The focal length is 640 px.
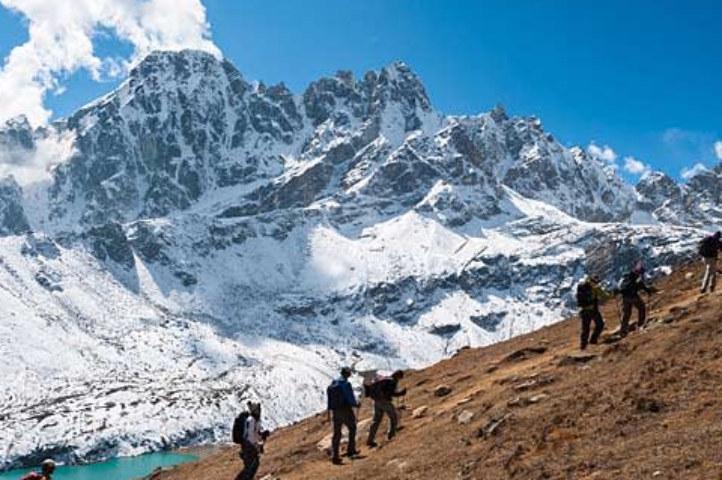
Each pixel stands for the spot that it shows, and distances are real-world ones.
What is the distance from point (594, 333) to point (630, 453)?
13.0m

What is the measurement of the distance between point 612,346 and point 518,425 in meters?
7.20

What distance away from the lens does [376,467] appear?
18448mm

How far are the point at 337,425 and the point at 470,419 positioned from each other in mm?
4674

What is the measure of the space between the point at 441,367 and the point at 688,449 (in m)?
26.0

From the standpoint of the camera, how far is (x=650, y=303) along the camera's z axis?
3154 cm

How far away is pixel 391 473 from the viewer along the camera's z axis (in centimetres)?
1716

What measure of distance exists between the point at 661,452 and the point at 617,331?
13.9m

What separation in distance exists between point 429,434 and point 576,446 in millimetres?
6933

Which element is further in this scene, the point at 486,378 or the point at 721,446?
the point at 486,378

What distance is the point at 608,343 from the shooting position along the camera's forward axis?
2350 cm

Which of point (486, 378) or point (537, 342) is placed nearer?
point (486, 378)

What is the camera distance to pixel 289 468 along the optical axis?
22.6 meters

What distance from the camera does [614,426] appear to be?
1452 centimetres

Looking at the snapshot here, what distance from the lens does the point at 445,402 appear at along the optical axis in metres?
25.1

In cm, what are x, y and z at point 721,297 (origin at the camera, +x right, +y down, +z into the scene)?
(1267, 208, 2278)

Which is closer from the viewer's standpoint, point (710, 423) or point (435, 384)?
point (710, 423)

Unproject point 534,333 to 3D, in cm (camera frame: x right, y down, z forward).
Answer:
(1060, 579, 3913)

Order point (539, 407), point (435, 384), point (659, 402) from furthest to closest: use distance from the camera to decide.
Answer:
point (435, 384)
point (539, 407)
point (659, 402)

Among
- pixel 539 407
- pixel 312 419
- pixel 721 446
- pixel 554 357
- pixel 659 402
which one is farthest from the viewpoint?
pixel 312 419

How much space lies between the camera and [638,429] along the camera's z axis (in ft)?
45.7

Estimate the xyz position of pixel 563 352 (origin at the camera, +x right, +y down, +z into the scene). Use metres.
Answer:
(8.16, 4.61, 25.82)

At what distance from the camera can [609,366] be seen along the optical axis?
19.9m
